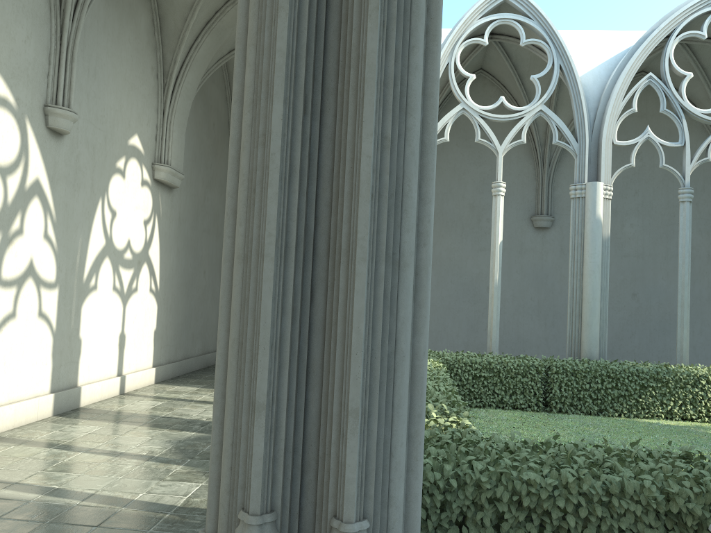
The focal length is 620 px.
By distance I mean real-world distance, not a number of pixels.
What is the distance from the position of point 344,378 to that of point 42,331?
6.73 meters

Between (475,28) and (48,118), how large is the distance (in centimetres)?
769

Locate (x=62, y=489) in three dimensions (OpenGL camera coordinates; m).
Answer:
(-2.52, -1.93, -5.31)

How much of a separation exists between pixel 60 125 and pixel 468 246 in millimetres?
10131

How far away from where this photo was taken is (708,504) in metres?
3.18

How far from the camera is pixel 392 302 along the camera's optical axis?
9.36 ft

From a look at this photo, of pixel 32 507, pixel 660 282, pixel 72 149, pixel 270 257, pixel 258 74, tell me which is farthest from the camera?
pixel 660 282

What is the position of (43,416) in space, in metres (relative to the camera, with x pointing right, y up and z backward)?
(-4.09, -1.97, -8.06)

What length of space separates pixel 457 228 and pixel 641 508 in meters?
12.6

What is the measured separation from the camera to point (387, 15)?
2836mm

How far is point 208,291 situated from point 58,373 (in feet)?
20.6

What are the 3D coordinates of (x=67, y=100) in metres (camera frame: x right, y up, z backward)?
(-3.80, 2.18, -8.10)

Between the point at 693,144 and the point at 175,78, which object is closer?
the point at 175,78

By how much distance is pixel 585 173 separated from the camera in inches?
438

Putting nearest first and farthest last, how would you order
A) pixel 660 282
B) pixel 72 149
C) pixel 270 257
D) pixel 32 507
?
pixel 270 257 → pixel 32 507 → pixel 72 149 → pixel 660 282

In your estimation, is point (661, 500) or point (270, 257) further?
point (661, 500)

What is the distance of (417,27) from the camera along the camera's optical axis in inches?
116

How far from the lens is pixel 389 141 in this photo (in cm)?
280

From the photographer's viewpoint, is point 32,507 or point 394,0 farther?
point 32,507

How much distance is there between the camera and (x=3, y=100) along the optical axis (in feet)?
23.3

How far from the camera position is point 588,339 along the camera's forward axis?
10807 millimetres

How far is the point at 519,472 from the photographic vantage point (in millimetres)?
3430

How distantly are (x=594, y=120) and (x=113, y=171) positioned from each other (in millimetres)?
8558
